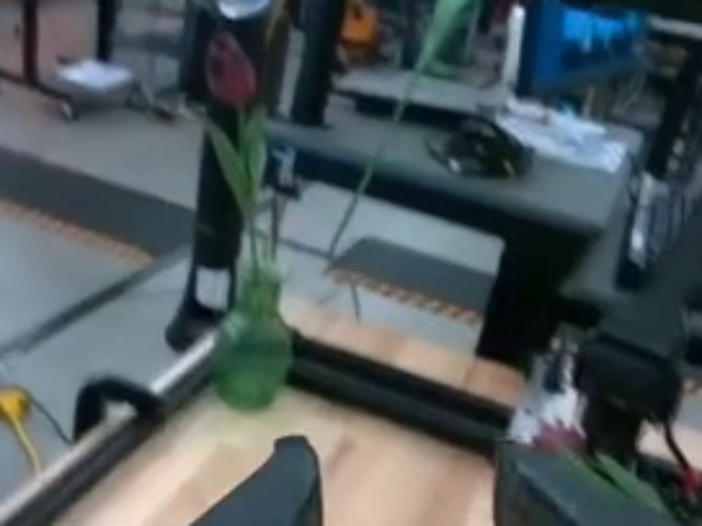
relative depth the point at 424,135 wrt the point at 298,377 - 0.4 metres
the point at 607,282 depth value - 1.0 metres
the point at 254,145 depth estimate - 0.7 metres
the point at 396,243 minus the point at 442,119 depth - 2.3 metres
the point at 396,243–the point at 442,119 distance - 2.3 metres
